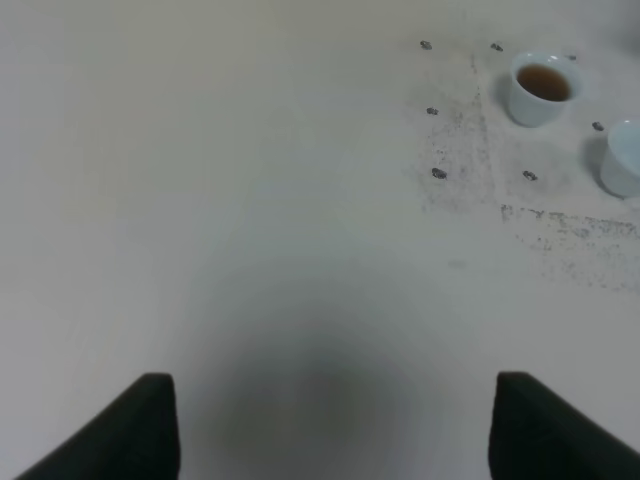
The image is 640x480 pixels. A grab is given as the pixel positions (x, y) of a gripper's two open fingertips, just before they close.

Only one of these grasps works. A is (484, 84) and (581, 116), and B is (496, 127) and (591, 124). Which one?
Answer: A

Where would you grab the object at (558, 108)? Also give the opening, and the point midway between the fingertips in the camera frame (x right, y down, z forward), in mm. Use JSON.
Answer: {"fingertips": [[489, 80], [577, 121]], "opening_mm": 85, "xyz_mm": [195, -107, 453]}

